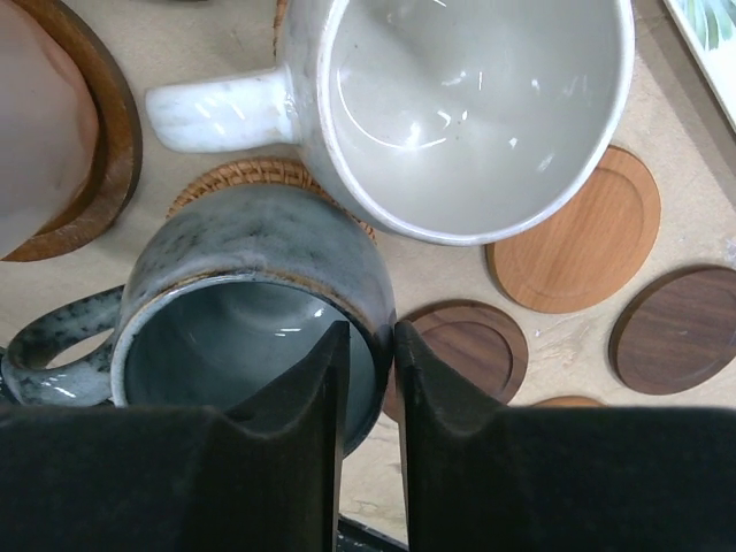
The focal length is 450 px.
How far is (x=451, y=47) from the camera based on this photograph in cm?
17.9

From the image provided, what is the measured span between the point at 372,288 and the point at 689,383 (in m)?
0.26

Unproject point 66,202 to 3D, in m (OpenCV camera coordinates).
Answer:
(-0.108, -0.028, 0.156)

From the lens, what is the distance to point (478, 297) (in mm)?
241

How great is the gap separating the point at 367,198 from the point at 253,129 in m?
0.03

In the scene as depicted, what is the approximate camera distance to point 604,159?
0.21 m

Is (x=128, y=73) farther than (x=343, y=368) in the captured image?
Yes

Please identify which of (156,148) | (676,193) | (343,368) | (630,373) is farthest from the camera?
(630,373)

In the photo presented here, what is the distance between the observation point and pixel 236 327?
0.20 meters

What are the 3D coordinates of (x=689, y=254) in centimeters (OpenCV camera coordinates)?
(17.5, -1.5, 24.8)

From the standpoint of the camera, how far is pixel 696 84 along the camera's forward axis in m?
0.21

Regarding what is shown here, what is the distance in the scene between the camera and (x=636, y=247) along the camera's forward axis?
0.23m

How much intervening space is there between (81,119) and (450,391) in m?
0.15

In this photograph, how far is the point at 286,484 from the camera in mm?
57

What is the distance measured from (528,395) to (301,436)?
0.24 m

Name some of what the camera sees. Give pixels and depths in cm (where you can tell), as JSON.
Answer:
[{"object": "woven coaster", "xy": [247, 176]}, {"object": "white cup", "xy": [460, 102], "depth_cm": 18.7}, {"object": "grey cup", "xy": [247, 265], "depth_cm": 11.9}, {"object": "dark wooden coaster", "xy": [109, 138], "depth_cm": 17.2}, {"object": "pink cup", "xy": [40, 115], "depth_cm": 12.7}]

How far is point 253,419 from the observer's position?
0.238 ft

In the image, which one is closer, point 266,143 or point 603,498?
point 603,498
